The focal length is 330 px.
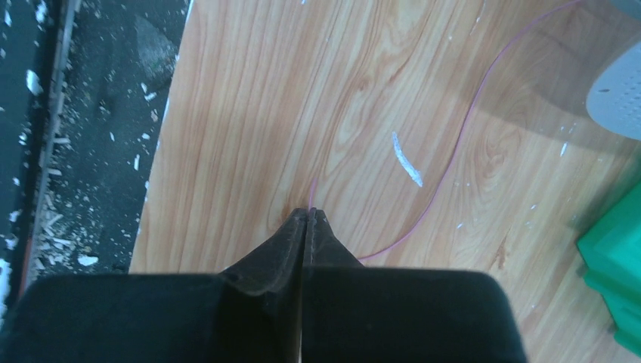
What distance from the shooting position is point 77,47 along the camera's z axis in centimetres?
11.6

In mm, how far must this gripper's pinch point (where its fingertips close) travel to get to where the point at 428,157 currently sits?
70

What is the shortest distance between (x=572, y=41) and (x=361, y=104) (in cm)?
12.3

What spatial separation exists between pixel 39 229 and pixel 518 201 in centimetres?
24.4

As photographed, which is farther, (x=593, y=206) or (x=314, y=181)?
(x=593, y=206)

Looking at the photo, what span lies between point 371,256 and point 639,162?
0.199m

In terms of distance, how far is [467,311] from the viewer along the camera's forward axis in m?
0.030

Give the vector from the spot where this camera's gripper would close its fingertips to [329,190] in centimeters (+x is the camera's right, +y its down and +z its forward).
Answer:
(1.2, -1.3, 0.4)

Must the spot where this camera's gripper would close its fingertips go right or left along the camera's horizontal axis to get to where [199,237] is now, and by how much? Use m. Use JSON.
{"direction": "left", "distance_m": 0.046}

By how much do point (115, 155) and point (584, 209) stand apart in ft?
0.907

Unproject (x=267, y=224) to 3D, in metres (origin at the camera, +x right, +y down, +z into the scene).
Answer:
(-0.023, 0.020, 0.149)

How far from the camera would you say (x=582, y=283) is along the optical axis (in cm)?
23.9

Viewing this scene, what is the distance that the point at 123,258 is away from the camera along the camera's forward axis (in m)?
0.149

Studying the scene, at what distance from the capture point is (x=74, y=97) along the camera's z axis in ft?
0.406

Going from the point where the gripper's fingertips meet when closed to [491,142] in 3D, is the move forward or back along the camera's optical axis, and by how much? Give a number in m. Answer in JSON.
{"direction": "forward", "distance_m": 0.024}

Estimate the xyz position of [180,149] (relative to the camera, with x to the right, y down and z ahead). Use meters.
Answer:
(-0.054, -0.012, 0.128)

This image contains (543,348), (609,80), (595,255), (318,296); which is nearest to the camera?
(318,296)

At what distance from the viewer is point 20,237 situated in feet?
0.400

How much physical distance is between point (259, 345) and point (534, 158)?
192 mm

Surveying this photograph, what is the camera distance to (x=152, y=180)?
0.128 metres

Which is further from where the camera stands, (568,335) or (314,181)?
(568,335)

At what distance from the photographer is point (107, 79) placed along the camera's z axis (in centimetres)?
12.5

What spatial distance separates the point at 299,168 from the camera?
0.145m

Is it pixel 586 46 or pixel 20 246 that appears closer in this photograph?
pixel 20 246

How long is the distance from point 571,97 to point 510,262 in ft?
0.342

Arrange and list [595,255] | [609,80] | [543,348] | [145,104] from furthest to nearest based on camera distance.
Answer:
[543,348], [595,255], [145,104], [609,80]

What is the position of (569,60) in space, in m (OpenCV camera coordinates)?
(0.135, -0.064, 0.172)
